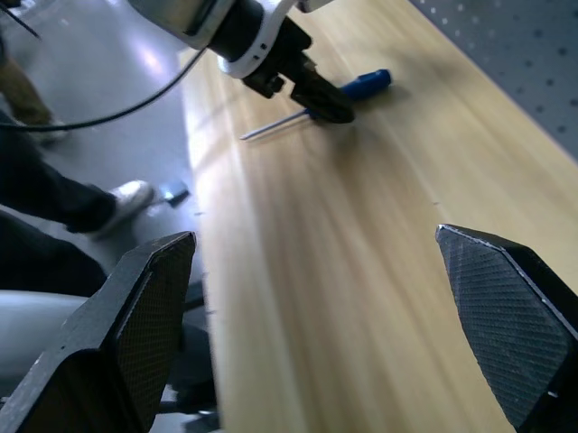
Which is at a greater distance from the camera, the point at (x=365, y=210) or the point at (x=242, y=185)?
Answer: Looks like the point at (x=242, y=185).
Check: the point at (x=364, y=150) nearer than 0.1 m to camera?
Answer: no
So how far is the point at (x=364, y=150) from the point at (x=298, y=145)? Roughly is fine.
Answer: The distance is about 0.06 m.
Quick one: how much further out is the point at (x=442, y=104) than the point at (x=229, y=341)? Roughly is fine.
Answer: 0.06 m.
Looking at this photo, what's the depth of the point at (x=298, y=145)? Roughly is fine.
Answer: Maybe 0.33 m.
